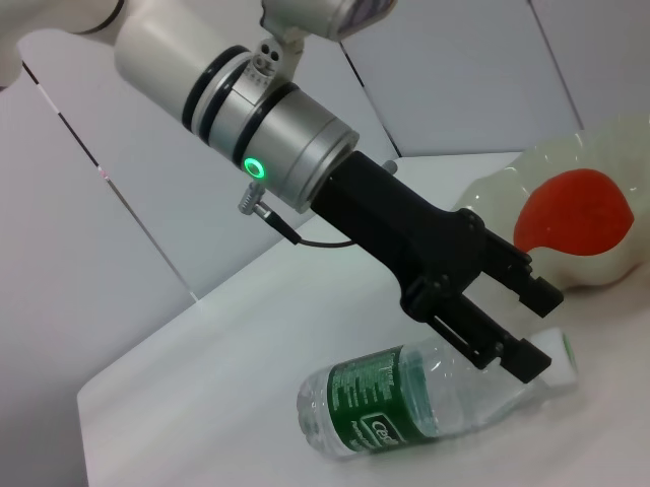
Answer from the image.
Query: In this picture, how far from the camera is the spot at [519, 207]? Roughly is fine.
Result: About 56 cm from the camera.
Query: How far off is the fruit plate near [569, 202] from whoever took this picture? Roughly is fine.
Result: Its depth is about 44 cm.
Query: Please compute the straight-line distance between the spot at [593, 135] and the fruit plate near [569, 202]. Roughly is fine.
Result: The distance is about 15 cm.
